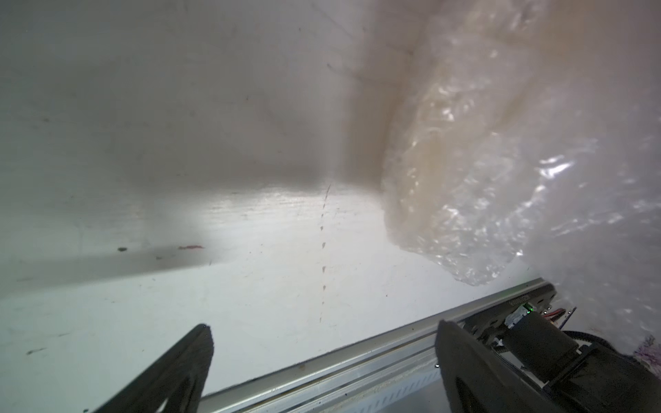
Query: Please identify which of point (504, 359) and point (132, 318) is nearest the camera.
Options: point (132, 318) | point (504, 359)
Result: point (132, 318)
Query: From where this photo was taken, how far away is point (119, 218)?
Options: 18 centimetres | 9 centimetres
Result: 9 centimetres
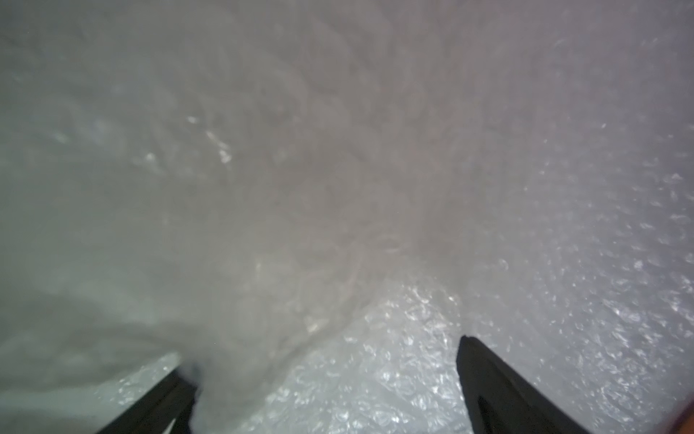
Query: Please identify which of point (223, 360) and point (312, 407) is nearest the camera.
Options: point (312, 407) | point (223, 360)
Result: point (223, 360)
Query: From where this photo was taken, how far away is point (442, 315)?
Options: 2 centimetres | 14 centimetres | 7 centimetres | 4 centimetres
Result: 14 centimetres
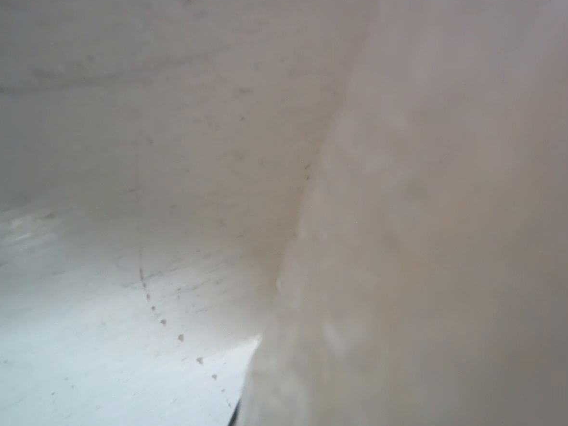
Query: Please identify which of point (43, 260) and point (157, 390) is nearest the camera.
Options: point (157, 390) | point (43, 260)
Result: point (43, 260)
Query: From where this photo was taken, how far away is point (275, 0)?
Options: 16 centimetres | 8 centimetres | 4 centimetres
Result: 8 centimetres
